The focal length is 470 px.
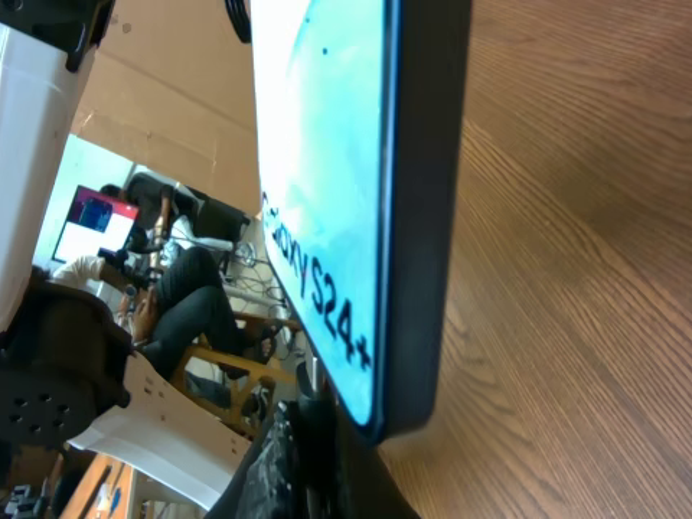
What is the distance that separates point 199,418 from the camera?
0.389m

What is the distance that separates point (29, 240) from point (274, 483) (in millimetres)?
255

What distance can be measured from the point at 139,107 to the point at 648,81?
68.2cm

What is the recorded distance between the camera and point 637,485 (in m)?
0.335

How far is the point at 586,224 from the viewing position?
0.440 metres

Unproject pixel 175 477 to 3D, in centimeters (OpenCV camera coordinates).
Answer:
(-14.0, 17.8, 37.5)

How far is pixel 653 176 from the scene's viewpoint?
1.314ft

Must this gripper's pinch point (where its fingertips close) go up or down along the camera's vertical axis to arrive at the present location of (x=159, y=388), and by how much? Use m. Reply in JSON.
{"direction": "down", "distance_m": 0.068}

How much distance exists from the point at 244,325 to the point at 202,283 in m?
0.448

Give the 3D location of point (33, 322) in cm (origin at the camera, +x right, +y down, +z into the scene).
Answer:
(-20.3, 4.1, 29.3)

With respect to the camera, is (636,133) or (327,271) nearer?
(327,271)

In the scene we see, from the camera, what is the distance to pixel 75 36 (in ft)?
0.676

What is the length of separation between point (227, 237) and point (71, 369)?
3496 mm

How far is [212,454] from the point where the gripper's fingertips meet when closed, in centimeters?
33.1

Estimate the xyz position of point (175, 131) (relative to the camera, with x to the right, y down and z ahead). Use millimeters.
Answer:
(-286, -213, 766)

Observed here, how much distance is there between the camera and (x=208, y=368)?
230.2cm

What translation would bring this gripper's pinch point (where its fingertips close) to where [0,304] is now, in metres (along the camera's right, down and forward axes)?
(-0.193, -0.008, 0.162)

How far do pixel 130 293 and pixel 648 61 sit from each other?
203.9 cm

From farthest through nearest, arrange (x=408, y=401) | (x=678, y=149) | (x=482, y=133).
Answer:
(x=482, y=133)
(x=678, y=149)
(x=408, y=401)

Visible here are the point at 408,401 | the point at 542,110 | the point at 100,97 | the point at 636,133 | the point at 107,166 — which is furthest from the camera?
the point at 107,166

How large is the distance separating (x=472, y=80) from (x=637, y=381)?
47.3 cm

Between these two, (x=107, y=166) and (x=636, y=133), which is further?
(x=107, y=166)

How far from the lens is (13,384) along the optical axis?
269 mm

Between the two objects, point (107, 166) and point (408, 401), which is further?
point (107, 166)

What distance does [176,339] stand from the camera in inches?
69.78

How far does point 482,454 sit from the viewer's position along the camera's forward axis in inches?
17.58

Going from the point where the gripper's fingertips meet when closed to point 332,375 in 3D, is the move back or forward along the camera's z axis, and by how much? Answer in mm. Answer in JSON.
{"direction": "back", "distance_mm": 25}
